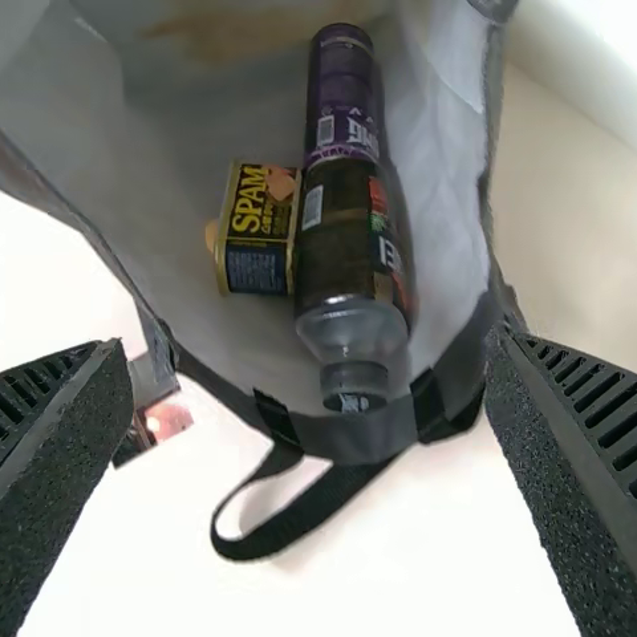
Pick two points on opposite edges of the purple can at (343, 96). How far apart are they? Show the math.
Physical size ≈ 5.2 cm
Edges: (308, 96), (376, 96)
Size in the image = 376 - 308 = 68 px
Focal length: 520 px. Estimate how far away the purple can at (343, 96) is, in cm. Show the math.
Distance = focal length × physical size / size in the image = 520 × 5.2 / 68 = 39.8 cm
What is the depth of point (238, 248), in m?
0.336
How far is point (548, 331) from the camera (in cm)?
33.3
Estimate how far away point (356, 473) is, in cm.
31.2
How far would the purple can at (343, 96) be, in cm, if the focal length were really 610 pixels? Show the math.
Distance = focal length × physical size / size in the image = 610 × 5.2 / 68 = 46.6 cm
